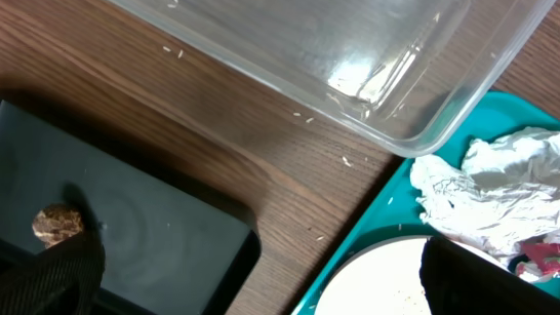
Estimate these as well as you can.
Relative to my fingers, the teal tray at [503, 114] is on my right.
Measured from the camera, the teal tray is twenty-seven centimetres away.
